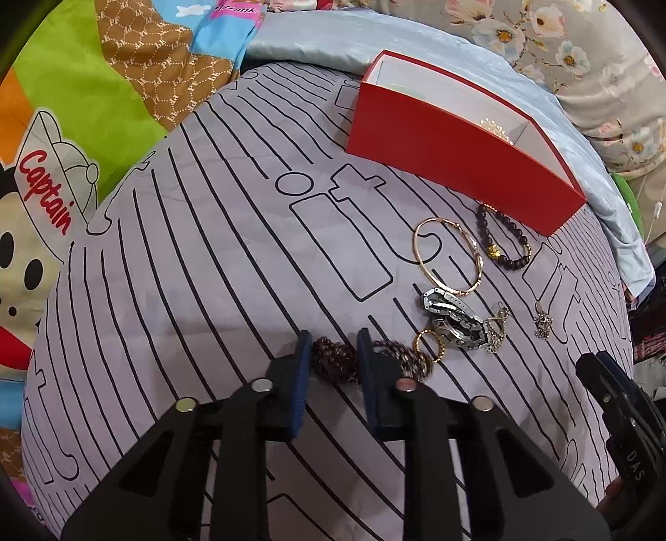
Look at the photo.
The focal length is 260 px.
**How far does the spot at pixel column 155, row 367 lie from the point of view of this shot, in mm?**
approx. 104 mm

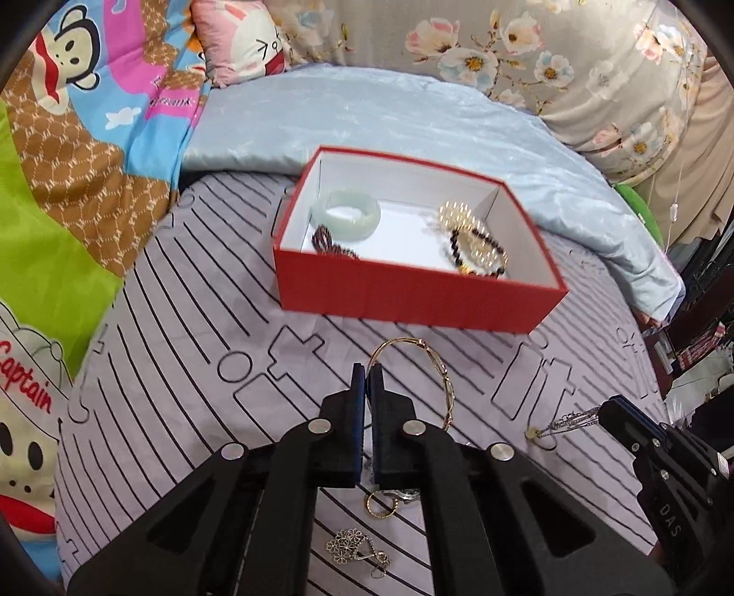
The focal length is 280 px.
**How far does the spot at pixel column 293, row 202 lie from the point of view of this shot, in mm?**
approx. 209 mm

